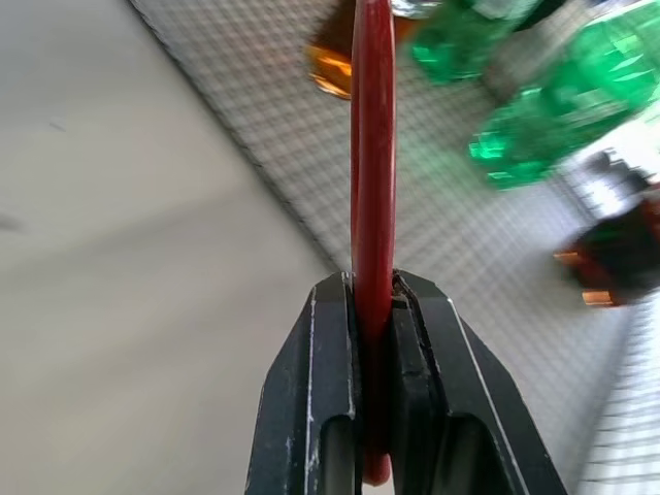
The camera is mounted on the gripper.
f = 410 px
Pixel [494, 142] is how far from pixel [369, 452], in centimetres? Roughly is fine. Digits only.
24
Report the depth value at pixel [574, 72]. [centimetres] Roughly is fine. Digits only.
21
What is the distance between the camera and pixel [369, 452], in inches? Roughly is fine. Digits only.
3
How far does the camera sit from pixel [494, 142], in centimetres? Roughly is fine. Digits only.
27
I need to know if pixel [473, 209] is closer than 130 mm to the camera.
no
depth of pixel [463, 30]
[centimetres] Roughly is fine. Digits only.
26
